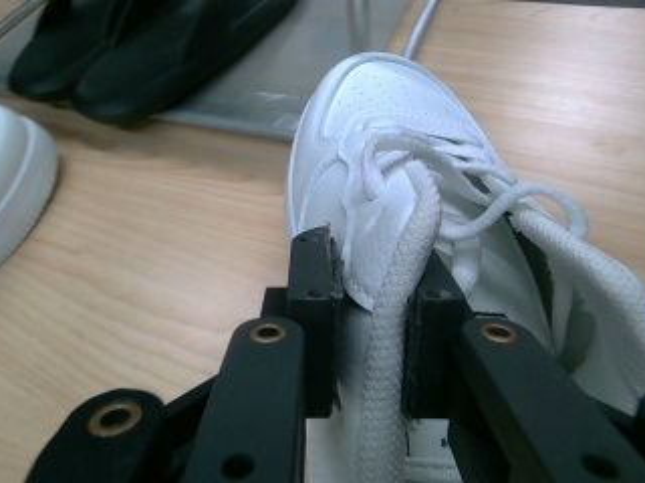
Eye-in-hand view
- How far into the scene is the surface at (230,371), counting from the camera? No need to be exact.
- That's 6 cm.
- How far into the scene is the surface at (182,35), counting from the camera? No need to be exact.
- That's 35 cm.
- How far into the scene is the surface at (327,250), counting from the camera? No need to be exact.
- That's 10 cm.
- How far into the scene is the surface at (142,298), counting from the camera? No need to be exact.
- That's 27 cm.
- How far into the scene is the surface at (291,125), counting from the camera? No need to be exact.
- That's 32 cm.
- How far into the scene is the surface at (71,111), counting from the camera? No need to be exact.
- That's 39 cm.
